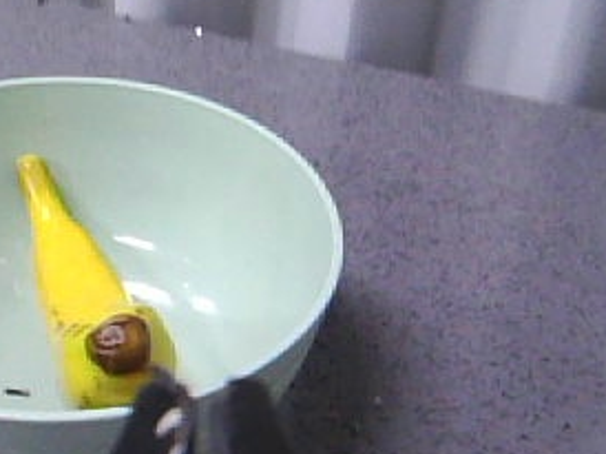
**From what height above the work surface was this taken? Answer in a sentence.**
The lens's height over the work surface is 324 millimeters.

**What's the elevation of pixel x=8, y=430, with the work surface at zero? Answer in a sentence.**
Relative to the work surface, the height of pixel x=8, y=430 is 90 millimeters.

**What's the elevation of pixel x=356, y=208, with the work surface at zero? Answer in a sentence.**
Pixel x=356, y=208 is 0 millimeters above the work surface.

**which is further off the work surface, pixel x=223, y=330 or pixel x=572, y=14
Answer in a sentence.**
The one that's higher is pixel x=572, y=14.

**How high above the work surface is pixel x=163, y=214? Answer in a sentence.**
Pixel x=163, y=214 is 46 millimeters above the work surface.

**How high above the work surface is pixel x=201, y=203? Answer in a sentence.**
Pixel x=201, y=203 is 58 millimeters above the work surface.

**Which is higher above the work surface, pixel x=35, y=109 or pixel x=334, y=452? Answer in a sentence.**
Of pixel x=35, y=109 and pixel x=334, y=452, pixel x=35, y=109 is higher.

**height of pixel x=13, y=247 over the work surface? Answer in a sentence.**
Relative to the work surface, the height of pixel x=13, y=247 is 33 millimeters.

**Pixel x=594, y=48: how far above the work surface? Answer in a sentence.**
Relative to the work surface, the height of pixel x=594, y=48 is 41 millimeters.

